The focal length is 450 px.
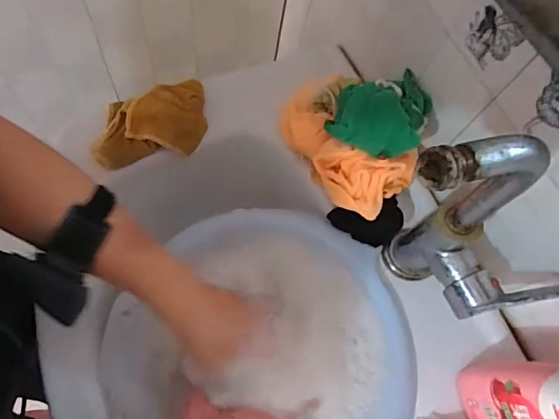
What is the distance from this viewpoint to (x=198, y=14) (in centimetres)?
63.2

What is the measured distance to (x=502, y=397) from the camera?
0.407 metres

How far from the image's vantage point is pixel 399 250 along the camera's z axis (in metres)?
0.505

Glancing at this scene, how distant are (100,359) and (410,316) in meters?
0.323

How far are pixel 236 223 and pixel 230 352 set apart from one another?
0.168 meters

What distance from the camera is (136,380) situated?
431mm

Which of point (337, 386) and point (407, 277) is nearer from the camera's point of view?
point (337, 386)

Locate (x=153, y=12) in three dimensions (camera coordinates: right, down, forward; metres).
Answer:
(-0.176, -0.274, 0.597)

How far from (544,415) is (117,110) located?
0.492 meters

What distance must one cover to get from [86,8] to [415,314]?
1.795 feet

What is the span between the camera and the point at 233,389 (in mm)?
389

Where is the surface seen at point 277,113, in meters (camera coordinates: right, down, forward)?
(-0.005, -0.115, 0.539)

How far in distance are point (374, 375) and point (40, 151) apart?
37.2 cm

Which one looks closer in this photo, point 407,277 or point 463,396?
point 463,396

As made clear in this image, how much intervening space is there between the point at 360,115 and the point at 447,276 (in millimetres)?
167

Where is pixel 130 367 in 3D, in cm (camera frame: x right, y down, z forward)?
(-14.9, 15.8, 43.1)

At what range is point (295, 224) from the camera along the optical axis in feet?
1.671

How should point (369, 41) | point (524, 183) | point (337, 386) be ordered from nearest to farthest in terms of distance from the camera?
point (524, 183)
point (337, 386)
point (369, 41)

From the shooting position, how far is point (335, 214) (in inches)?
19.96

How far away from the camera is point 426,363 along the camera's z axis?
1.582 ft

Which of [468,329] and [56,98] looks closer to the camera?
[468,329]

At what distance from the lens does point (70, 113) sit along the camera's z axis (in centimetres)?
68.0

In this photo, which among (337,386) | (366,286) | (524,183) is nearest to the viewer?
(524,183)
